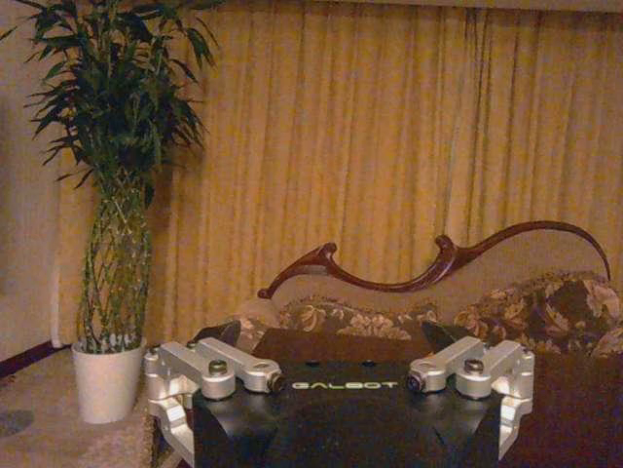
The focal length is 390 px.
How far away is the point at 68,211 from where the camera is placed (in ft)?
8.103

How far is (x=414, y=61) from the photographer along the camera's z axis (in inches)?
92.40

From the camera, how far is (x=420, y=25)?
233.7cm

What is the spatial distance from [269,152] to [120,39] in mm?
978

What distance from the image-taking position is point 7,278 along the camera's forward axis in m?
2.155

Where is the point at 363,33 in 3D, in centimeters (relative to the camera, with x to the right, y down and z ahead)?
(31.3, -127.4, 236.0)

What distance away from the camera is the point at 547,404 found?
1.686 ft

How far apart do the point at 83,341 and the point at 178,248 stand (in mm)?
840

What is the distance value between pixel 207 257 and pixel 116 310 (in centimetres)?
67.9

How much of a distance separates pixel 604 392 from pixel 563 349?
1.162 meters

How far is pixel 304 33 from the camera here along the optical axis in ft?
7.785

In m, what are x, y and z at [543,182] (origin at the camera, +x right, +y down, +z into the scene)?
(1.434, -0.351, 2.365)

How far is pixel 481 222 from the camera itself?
2.369m

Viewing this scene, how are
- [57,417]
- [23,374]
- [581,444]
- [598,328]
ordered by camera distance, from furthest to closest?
1. [23,374]
2. [57,417]
3. [598,328]
4. [581,444]

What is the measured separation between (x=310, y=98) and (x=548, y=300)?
5.617ft

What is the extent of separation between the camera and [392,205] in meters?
2.415

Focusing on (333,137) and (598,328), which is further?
(333,137)

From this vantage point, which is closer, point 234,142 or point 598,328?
point 598,328

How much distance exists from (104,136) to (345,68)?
1.447m

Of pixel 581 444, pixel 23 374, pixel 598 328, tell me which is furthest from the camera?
pixel 23 374

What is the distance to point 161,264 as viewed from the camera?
2.483 meters

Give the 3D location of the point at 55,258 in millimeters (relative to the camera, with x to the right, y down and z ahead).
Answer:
(-1692, 129, 2498)

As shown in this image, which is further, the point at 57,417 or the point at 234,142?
the point at 234,142
